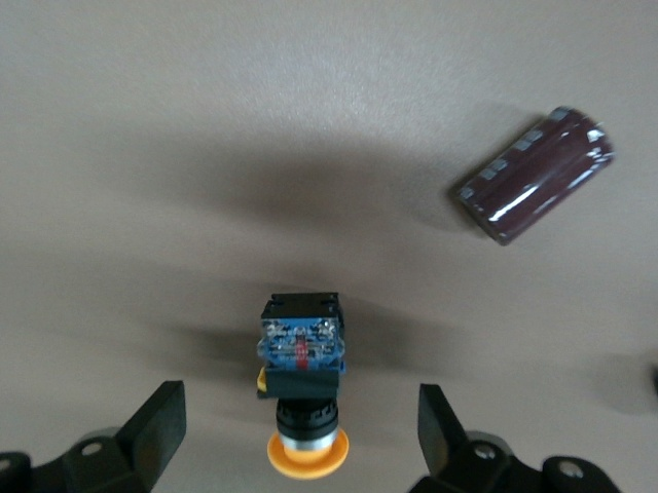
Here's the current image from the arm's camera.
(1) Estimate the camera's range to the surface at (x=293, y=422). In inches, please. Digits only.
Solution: 7.0
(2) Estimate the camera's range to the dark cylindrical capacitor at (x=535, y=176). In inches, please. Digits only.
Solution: 5.8
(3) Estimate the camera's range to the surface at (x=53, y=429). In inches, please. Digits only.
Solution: 8.4
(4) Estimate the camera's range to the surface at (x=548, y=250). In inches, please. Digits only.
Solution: 7.1
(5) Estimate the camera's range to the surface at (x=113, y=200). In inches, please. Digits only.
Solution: 7.0
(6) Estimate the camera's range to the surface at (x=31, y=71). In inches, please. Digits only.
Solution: 6.5
